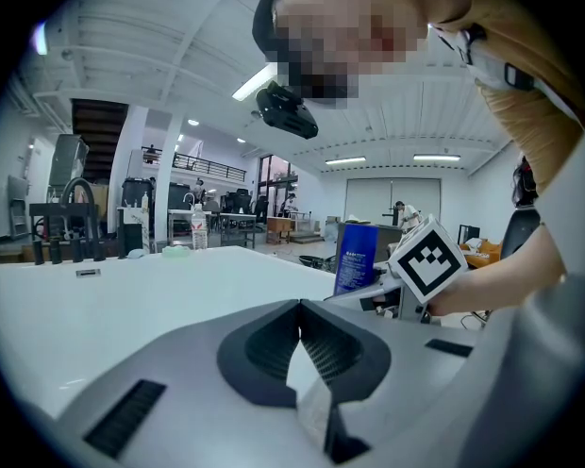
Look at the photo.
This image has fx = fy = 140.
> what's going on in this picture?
a person with a blurred face leans over a white tabletop in a big bright room, with dark gripper jaws in the foreground.
> Checking: how far is the point at (262, 125) from the bottle at (357, 259)? (in cm) A rough figure will do.
Approximately 374 cm.
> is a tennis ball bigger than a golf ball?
yes, a tennis ball is bigger than a golf ball.
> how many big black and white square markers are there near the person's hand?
there's one marker by the hand.
> How far is the point at (168, 253) from the point at (417, 242)? (in cm) A rough figure will do.
Approximately 79 cm.
> How far off is the point at (168, 253) from whoever took this picture? (in cm) A rough figure will do.
Approximately 52 cm.
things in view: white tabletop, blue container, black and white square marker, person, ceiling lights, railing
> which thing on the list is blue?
container
> Which is the more distant of the bottle at (357, 259) and the point at (315, 204)?
The point at (315, 204).
